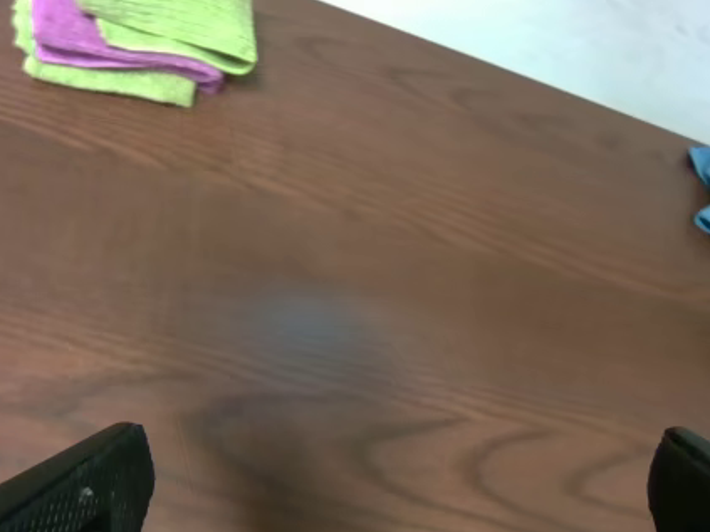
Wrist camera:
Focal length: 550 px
Between the spot at x=116, y=9 and the spot at x=227, y=81, the object deeper in the scene is the spot at x=227, y=81.
The z-distance from the camera to the spot at x=39, y=267 is 41 cm.
The spot at x=165, y=76 has a depth from the camera of 51 cm.
